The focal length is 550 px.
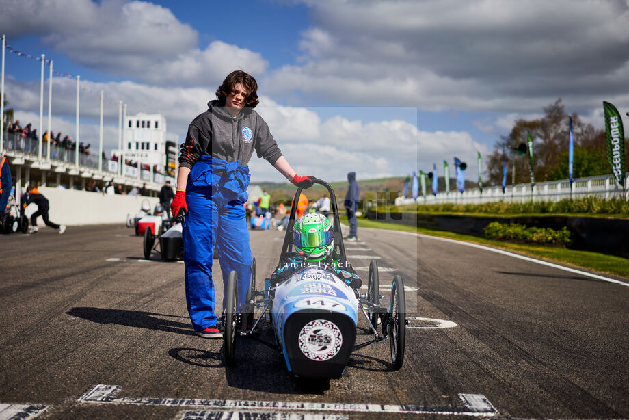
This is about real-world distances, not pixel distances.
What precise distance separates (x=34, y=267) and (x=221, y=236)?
5.91 m

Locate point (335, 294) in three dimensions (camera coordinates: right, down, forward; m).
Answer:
(0.13, 0.54, 3.52)

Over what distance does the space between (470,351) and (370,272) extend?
1.08 m

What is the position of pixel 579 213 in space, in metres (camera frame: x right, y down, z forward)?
(9.03, 0.10, 18.61)

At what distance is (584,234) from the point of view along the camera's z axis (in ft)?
47.8

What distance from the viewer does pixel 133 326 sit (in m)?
5.12

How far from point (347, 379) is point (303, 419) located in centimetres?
84

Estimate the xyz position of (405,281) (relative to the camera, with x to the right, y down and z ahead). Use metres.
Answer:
(1.42, 1.11, 8.52)

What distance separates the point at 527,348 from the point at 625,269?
7.02m

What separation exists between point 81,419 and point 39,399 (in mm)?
437

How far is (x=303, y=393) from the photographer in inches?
134

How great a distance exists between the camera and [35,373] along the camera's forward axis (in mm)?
3619

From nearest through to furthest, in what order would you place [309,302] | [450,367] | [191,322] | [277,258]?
1. [309,302]
2. [450,367]
3. [191,322]
4. [277,258]

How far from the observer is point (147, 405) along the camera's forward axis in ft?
10.2

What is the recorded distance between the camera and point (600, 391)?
3551mm

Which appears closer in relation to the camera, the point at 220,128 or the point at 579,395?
the point at 579,395

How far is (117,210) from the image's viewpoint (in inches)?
1286

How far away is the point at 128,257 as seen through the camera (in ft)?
36.7

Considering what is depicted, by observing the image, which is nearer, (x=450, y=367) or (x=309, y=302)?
(x=309, y=302)

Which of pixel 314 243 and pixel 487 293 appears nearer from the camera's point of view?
pixel 314 243

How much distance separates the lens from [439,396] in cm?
341

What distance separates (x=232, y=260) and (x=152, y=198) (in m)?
39.0

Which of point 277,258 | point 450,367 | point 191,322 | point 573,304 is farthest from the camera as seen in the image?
point 277,258
